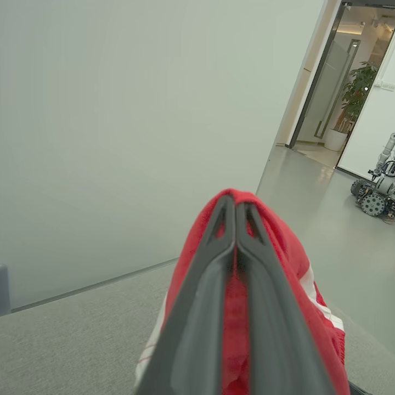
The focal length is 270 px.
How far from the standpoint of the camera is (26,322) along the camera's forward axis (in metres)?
0.417

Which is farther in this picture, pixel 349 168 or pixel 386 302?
pixel 349 168

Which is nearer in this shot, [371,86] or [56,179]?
[56,179]

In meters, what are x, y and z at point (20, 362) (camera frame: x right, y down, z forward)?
(-0.225, 0.211, 0.362)

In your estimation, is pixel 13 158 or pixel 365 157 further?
pixel 365 157

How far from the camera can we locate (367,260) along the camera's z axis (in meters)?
1.774

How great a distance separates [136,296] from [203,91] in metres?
0.603

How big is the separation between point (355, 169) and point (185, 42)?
12.247 ft

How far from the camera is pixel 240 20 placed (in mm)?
772

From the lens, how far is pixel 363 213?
8.455 feet

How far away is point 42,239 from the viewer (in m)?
0.725

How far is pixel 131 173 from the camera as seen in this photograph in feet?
2.595

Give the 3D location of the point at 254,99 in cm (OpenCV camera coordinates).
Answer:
(21.0, -36.5, 96.2)

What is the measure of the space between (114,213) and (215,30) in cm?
60.4

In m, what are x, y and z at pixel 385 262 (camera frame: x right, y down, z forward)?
(1.362, 0.475, 1.807)

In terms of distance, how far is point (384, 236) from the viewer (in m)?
2.188

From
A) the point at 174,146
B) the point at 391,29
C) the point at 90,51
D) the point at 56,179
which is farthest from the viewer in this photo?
the point at 391,29

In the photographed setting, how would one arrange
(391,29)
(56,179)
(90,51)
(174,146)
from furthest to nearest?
1. (391,29)
2. (174,146)
3. (56,179)
4. (90,51)

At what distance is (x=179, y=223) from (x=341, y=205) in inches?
88.02

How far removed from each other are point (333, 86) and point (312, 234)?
124.44 inches

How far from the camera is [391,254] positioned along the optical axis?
6.279 feet

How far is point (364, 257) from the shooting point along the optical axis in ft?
5.968

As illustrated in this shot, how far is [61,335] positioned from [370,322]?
141.0 cm
